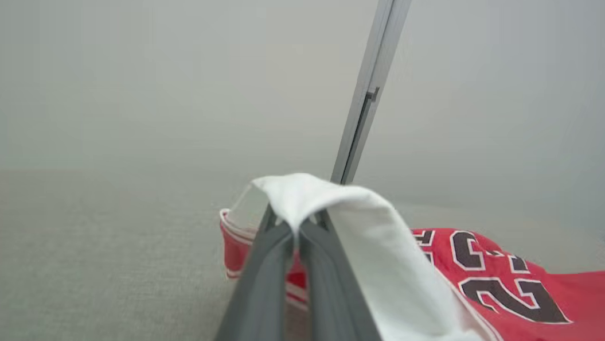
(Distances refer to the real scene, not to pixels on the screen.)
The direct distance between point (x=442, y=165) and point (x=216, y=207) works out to 644mm.
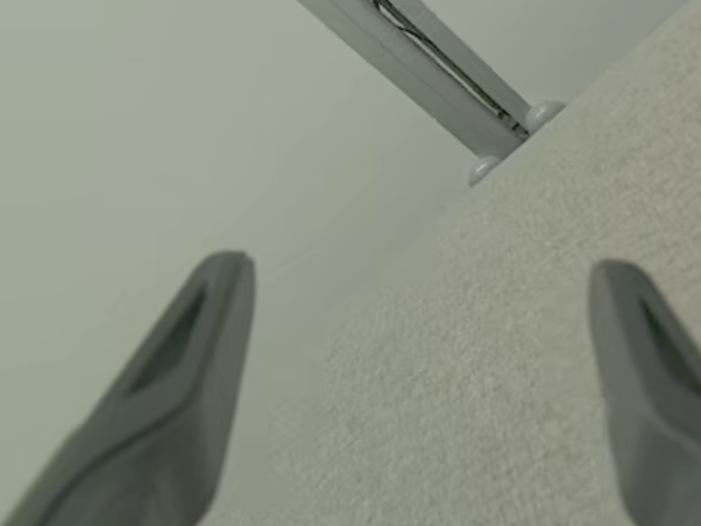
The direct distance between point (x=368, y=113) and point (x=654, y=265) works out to 477mm.
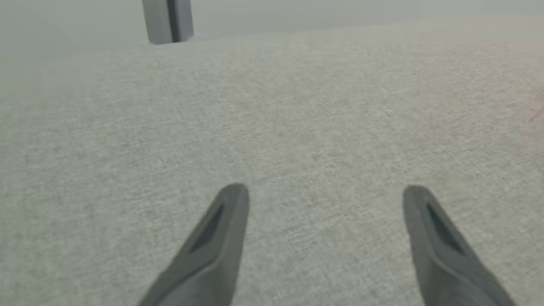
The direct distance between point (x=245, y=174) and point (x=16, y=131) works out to 114mm.
